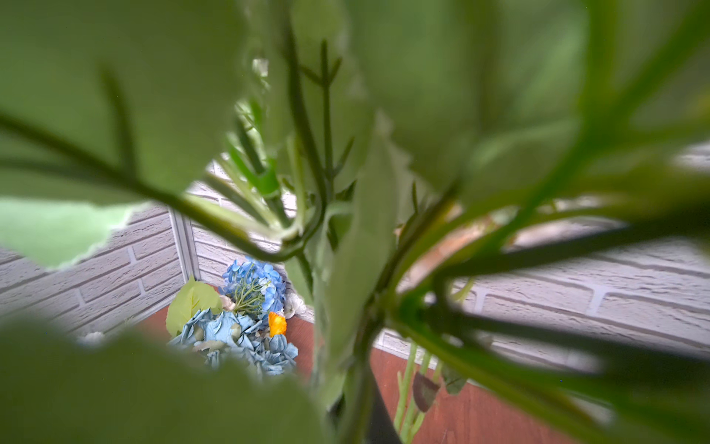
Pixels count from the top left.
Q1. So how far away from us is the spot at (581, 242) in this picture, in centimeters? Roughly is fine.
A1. 6cm

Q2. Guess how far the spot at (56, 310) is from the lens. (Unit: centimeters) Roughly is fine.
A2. 53cm

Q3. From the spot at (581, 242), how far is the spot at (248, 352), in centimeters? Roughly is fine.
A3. 44cm

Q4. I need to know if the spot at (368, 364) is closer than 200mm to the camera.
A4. yep

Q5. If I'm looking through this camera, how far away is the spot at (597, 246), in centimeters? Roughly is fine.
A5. 6cm

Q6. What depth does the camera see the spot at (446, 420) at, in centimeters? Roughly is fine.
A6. 40cm

